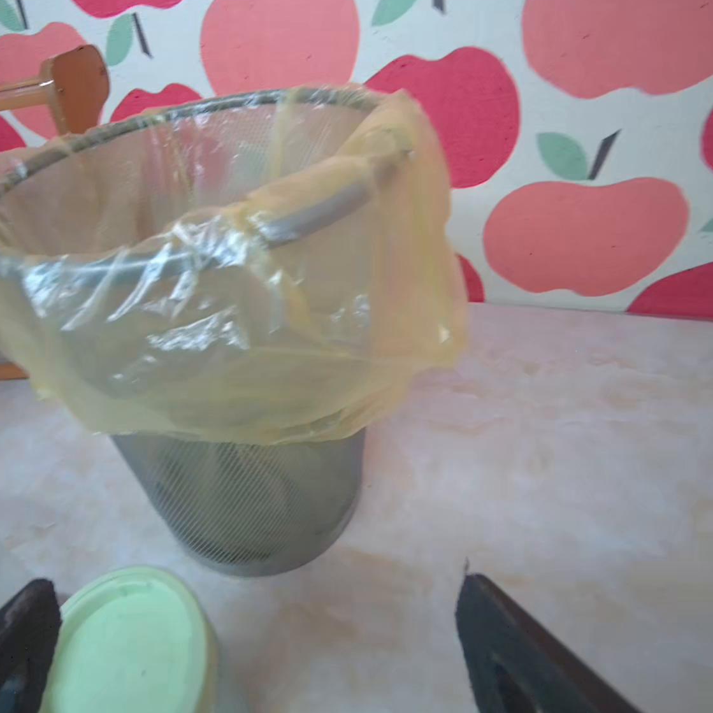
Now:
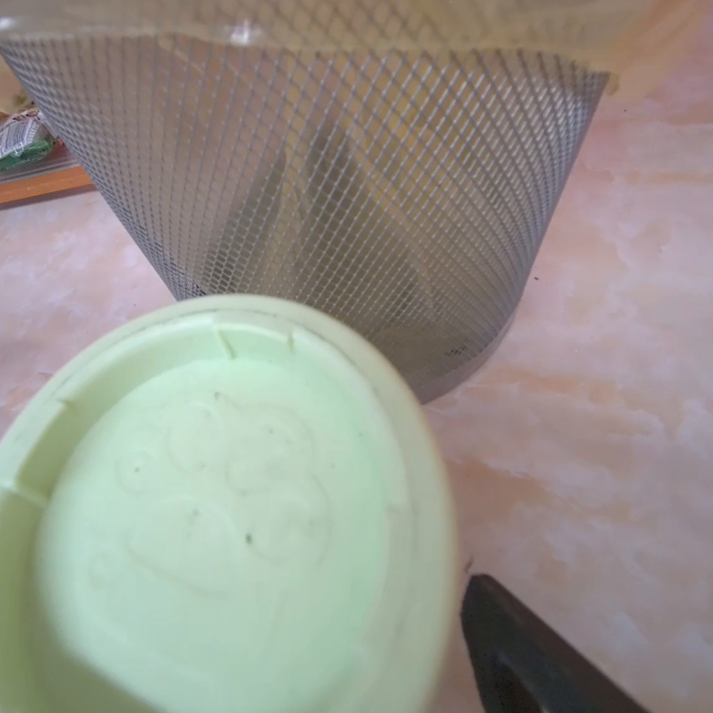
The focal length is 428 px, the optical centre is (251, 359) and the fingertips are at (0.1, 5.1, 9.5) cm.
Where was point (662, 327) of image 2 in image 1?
[431, 526]
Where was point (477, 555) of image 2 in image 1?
[313, 672]
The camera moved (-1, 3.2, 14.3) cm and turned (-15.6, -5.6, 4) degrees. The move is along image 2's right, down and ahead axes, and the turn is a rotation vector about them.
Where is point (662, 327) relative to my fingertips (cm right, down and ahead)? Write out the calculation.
In image 1: (431, 526)
Lens distortion: small
Corrected for the turn = (431, 526) rotated by (15.6, 5.6, -4) degrees = (477, 393)
Shift in x = 477 − 662 = -185 px
Pixels from centre = 477 − 251 = 226 px
Depth = (focal length × move right − pixels from centre × move ahead) ÷ shift = (428 × (-1) − 226 × 14.3) ÷ (-185) = (-428 − 3231.8) ÷ (-185) = -3659.8 ÷ (-185) = 19.8 cm
Right of the camera = (x − centre x) × depth ÷ focal length = (662 − 251) × 19.8 ÷ 428 = 19.0 cm
Down from the camera = (y − centre y) × depth ÷ focal length = (327 − 359) × 19.8 ÷ 428 = -1.5 cm
Offset = (right, down, depth) − fingertips = (19.0, -1.5, 19.8) − (0.1, 5.1, 9.5) = (18.9, -6.6, 10.3) cm
Is that point where the fingertips would close? no
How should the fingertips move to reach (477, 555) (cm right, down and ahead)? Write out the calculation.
In image 1: (313, 672)
Lens distortion: small
Corrected for the turn = (313, 672) rotated by (15.6, 5.6, -4) degrees = (360, 518)
Shift in x = 360 − 477 = -117 px
Pixels from centre = 360 − 251 = 109 px
Depth = (focal length × move right − pixels from centre × move ahead) ÷ shift = (428 × (-1) − 109 × 14.3) ÷ (-117) = (-428 − 1558.7) ÷ (-117) = -1986.7 ÷ (-117) = 17.0 cm
Right of the camera ≈ 9.0 cm
Down from the camera ≈ 7.3 cm
Offset = (right, down, depth) − fingertips = (9.0, 7.3, 17.0) − (0.1, 5.1, 9.5) = (8.9, 2.2, 7.5) cm
Is that point where the fingertips would close? no
